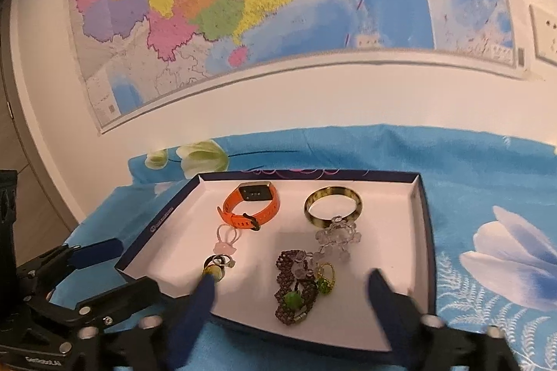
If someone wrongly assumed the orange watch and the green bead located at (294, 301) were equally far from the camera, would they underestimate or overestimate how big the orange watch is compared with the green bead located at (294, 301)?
underestimate
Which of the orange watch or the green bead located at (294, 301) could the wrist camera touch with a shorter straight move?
the green bead
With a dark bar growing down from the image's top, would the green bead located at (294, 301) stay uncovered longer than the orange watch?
yes
